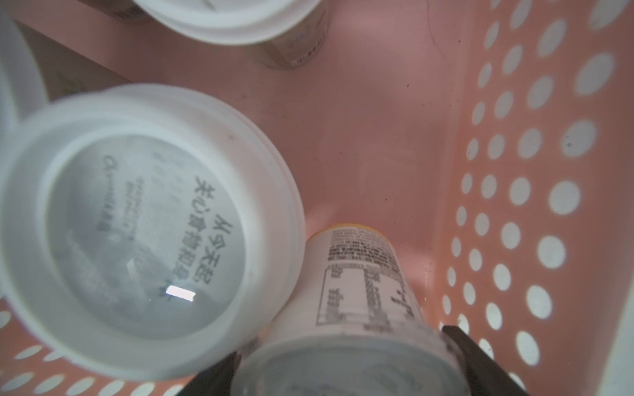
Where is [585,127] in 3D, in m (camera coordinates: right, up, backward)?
(0.076, 0.019, -0.060)

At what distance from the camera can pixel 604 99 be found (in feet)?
0.183

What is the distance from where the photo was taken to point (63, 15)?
0.420 ft

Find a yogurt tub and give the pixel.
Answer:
(365, 285)

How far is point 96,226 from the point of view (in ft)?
0.213

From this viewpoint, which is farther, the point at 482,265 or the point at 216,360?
the point at 482,265

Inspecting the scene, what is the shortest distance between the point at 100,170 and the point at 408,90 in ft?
0.423

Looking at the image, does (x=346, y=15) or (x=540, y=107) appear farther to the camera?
(x=346, y=15)

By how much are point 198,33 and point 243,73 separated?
71 millimetres

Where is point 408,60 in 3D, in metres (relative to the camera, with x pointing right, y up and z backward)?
(0.049, 0.067, -0.120)

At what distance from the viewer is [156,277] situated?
0.066m

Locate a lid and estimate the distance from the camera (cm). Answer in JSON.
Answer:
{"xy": [145, 235], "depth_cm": 6.4}

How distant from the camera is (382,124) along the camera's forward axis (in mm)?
125

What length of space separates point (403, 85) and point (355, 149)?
0.131 feet

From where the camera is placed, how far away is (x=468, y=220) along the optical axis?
0.107m

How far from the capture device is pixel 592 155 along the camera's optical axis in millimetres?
58

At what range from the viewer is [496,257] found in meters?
0.088

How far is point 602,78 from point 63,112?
0.135m
